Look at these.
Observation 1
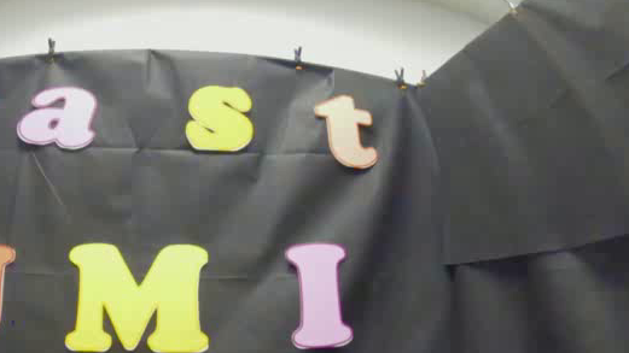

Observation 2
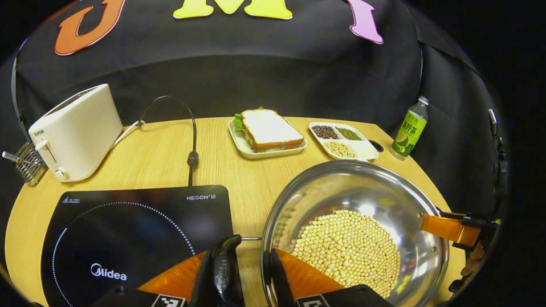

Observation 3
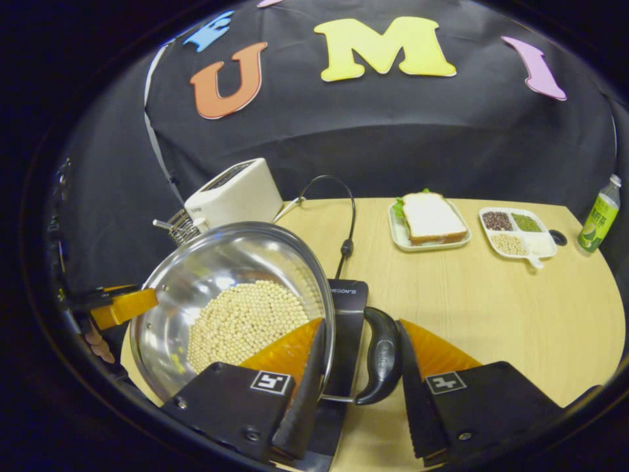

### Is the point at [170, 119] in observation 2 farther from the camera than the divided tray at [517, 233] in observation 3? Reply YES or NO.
YES.

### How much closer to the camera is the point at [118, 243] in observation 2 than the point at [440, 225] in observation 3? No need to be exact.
21 cm.

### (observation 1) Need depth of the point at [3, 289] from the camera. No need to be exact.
About 68 cm.

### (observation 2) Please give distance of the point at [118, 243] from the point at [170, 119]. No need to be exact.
About 46 cm.

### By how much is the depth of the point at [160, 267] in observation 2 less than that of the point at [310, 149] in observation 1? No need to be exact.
106 cm.

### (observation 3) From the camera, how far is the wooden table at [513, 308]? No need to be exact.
About 18 cm.

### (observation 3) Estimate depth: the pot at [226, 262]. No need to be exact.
About 25 cm.

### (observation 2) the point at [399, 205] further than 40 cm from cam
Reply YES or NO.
NO.

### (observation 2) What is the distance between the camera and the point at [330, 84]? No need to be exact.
About 57 cm.

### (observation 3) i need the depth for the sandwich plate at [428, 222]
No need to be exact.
About 33 cm.

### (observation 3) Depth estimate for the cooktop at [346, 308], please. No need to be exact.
About 22 cm.

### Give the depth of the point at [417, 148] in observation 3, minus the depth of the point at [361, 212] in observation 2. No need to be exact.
22 cm.

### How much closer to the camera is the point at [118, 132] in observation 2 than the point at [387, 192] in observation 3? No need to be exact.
26 cm.

